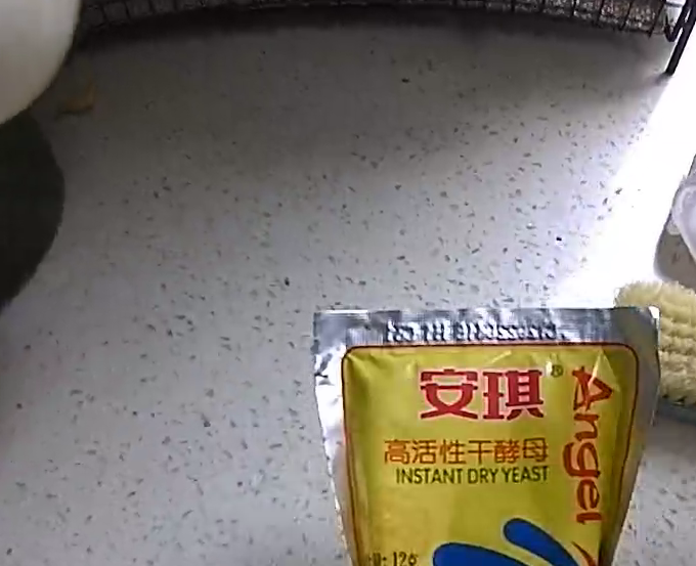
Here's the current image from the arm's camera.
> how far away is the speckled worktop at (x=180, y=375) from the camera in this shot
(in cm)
17.3 cm
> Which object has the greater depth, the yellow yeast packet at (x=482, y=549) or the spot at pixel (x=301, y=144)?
The spot at pixel (x=301, y=144)
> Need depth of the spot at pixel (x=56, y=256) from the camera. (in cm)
19.6 cm
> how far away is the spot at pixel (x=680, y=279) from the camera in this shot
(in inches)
6.7 in
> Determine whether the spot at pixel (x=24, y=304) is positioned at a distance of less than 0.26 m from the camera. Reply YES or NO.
YES
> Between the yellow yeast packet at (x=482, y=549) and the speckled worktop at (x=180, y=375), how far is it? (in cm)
10.7 cm
